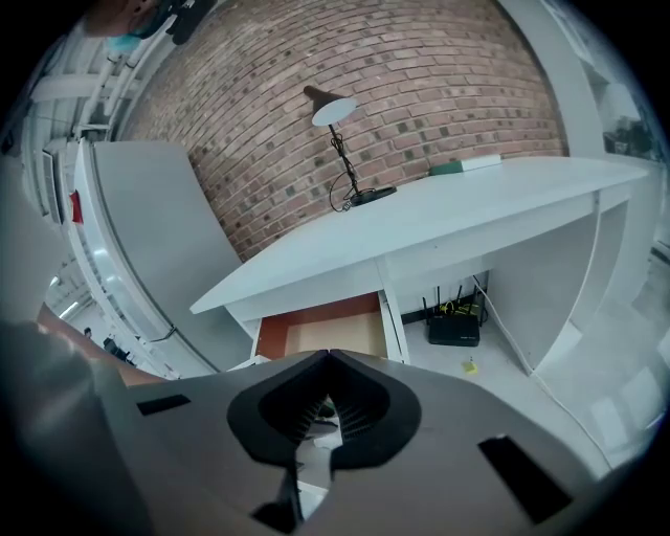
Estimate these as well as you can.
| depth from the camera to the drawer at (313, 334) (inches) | 14.8 |
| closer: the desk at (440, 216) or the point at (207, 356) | desk at (440, 216) |
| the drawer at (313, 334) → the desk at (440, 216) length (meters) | 0.354 |
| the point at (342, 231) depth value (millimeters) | 222 |
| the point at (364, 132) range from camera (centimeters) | 50.3 |
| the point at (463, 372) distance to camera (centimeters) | 53.8 |
